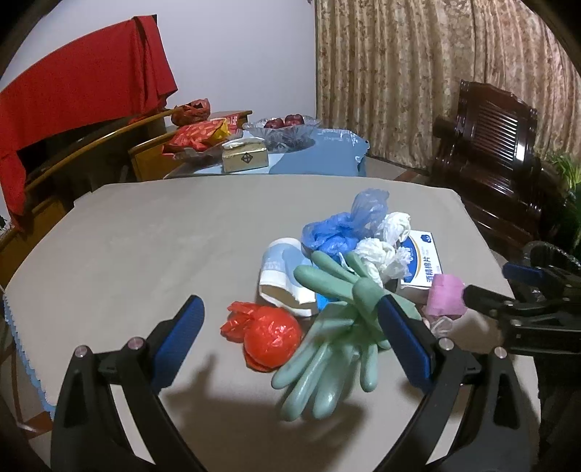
between point <246, 350> and point <243, 179> which is further from camera -> point <243, 179>
I'm wondering how far point <178, 210> is from point <243, 179>. -> 17.2 cm
Seen from the camera, which is farther off, point <131, 151> or point <235, 261>? -> point <131, 151>
What's the z-distance of point <261, 90> from the camera? -> 171.0 cm
Distance of point <178, 210> from the lens? -> 42.5 cm
